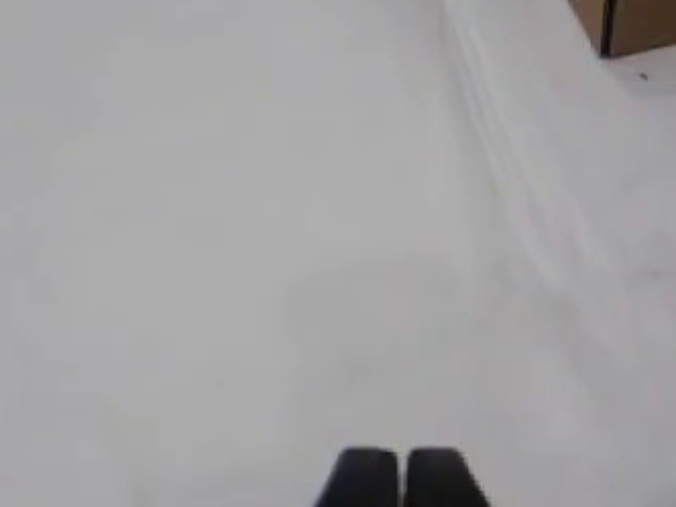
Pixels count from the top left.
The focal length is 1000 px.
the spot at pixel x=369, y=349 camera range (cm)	30.8
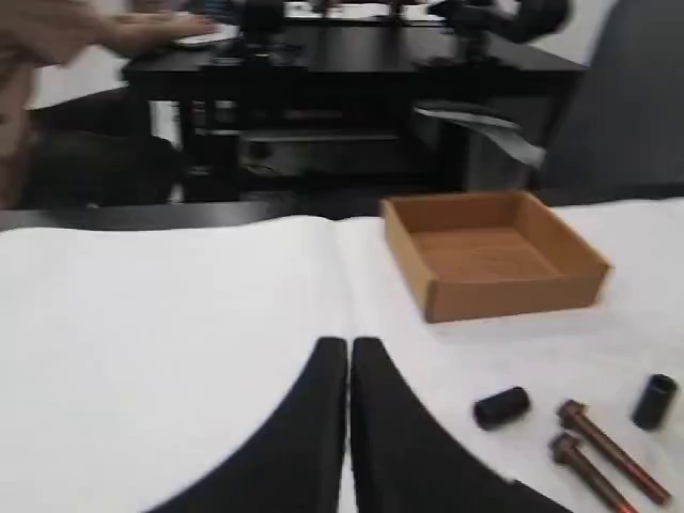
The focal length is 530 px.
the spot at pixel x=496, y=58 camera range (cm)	141.6
